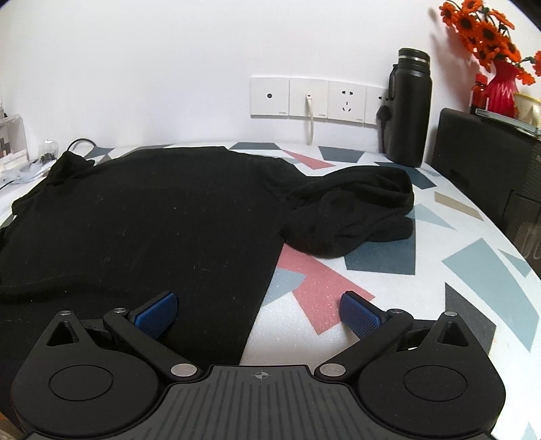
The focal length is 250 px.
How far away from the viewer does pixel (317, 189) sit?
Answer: Approximately 21.9 centimetres.
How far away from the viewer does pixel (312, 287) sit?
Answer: Approximately 15.3 centimetres.
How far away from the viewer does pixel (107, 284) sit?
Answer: Approximately 14.8 centimetres.
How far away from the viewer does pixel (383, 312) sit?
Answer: Approximately 8.4 centimetres.
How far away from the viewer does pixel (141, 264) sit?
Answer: Approximately 16.7 centimetres.
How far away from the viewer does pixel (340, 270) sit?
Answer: Approximately 16.5 centimetres.
